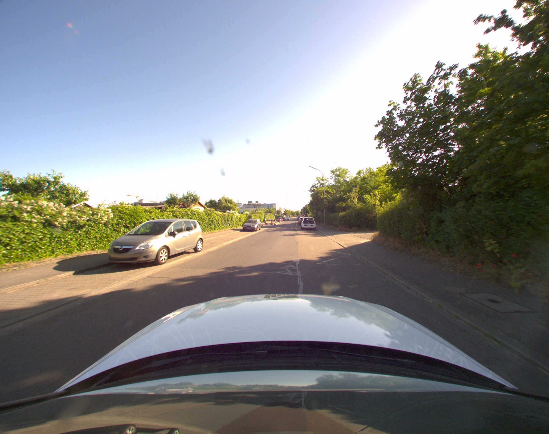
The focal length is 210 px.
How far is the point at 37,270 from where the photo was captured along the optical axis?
5.39 meters

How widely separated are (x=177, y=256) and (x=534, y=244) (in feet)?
32.7

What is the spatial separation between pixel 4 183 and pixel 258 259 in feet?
60.4

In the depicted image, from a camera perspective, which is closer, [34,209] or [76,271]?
[76,271]

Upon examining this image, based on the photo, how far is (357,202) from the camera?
24.2 metres

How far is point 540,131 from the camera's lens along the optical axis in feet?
14.2

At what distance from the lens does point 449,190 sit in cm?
663

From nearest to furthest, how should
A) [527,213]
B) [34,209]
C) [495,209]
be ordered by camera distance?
[527,213]
[495,209]
[34,209]

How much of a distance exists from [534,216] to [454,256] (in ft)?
7.23

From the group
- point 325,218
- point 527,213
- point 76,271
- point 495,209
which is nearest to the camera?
point 527,213

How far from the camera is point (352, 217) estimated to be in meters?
19.9

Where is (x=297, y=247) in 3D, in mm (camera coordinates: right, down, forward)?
(957, 1556, 10328)

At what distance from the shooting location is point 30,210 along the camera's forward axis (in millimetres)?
6804

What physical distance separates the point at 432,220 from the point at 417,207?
1709mm

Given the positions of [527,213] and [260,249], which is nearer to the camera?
[527,213]

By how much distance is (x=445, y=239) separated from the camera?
19.9 feet

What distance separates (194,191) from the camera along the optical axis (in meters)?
18.4

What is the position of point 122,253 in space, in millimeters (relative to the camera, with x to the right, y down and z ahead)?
(-4956, 1180, 6530)

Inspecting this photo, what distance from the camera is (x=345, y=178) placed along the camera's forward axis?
145ft

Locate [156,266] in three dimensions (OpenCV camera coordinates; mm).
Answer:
(-3925, 1598, 6611)

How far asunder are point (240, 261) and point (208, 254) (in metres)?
2.29

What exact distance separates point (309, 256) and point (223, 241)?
737 cm

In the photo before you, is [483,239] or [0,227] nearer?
[483,239]
